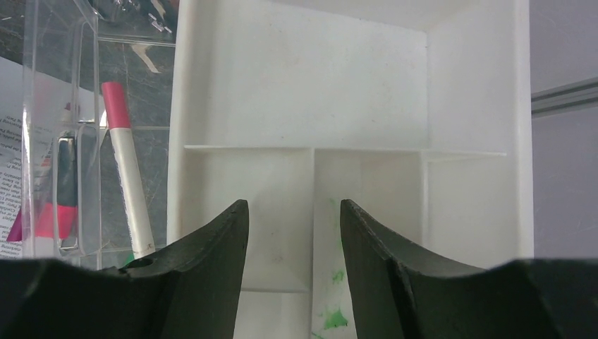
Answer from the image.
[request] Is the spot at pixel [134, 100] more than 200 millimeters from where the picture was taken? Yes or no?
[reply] Yes
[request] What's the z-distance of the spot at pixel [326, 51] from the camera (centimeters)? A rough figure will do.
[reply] 18 centimeters
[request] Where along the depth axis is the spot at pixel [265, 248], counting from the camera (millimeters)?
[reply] 167 millimeters
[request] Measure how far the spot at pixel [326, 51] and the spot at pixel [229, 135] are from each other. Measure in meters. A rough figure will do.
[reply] 0.08 meters
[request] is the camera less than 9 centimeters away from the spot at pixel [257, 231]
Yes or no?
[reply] No
